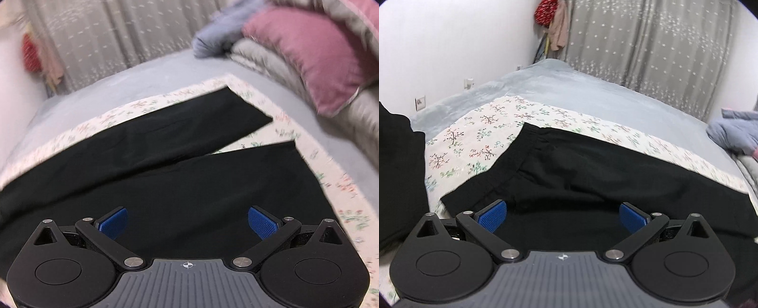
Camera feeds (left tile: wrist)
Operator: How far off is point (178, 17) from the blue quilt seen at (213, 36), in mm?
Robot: approx. 1539 millimetres
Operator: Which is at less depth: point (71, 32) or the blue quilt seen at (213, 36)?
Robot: the blue quilt seen at (213, 36)
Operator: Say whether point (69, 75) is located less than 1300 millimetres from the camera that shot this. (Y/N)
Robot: N
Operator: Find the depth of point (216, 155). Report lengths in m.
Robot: approx. 0.315 metres
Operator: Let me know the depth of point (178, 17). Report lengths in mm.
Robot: approx. 1785 millimetres
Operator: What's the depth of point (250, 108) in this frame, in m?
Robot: approx. 0.404 metres
